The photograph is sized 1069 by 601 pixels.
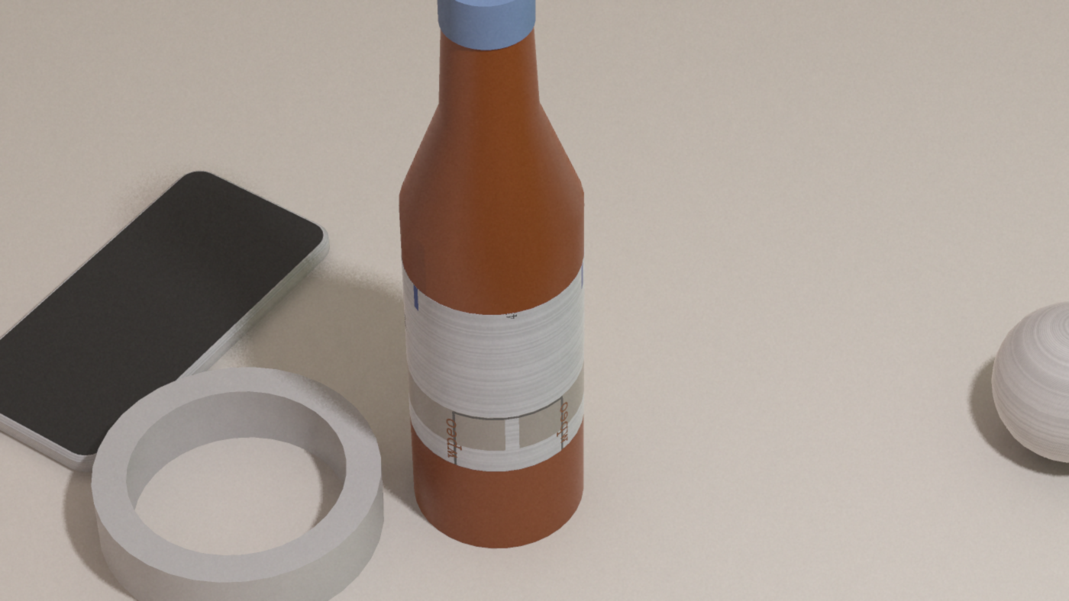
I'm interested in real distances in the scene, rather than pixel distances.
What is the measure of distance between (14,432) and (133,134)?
16.6cm

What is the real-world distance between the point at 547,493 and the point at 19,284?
0.775 ft

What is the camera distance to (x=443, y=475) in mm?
1096

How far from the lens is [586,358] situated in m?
1.178

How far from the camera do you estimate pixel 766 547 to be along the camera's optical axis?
1.113 meters

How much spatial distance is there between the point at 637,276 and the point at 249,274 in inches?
5.72

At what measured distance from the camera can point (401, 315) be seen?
3.920 feet

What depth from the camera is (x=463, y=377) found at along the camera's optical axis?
1.055 metres

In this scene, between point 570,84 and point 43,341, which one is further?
point 570,84

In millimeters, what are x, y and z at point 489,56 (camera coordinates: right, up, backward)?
(-14, 74, -976)

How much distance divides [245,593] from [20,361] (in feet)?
0.489

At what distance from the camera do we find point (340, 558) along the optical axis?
1.089 metres

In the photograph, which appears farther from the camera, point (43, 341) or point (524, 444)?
point (43, 341)

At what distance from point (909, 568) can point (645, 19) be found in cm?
30.6

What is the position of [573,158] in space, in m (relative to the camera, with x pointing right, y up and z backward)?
(0.015, 0.056, -1.255)

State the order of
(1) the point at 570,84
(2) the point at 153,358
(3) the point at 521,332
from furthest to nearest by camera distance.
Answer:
(1) the point at 570,84, (2) the point at 153,358, (3) the point at 521,332

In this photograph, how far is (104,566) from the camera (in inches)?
43.69

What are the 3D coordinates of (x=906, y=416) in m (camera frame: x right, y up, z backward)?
(0.134, -0.042, -1.156)

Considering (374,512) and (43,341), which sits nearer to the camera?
(374,512)

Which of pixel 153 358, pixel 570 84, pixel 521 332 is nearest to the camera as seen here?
pixel 521 332

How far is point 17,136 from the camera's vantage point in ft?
4.158

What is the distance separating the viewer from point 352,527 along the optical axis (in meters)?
1.089

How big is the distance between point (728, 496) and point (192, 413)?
0.191 meters
